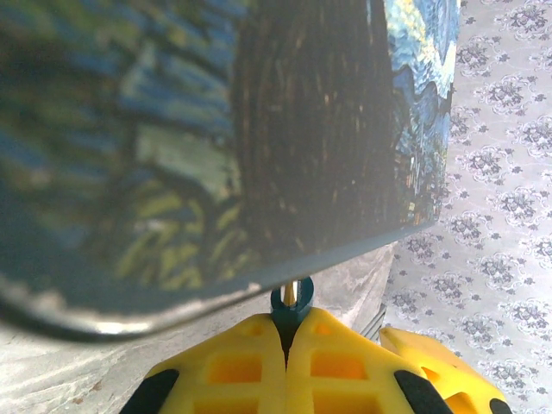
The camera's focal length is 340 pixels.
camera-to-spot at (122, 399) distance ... 151mm
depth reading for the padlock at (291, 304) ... 85mm
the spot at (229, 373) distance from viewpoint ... 71mm
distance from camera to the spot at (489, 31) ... 560mm
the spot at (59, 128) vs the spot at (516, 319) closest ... The spot at (59, 128)
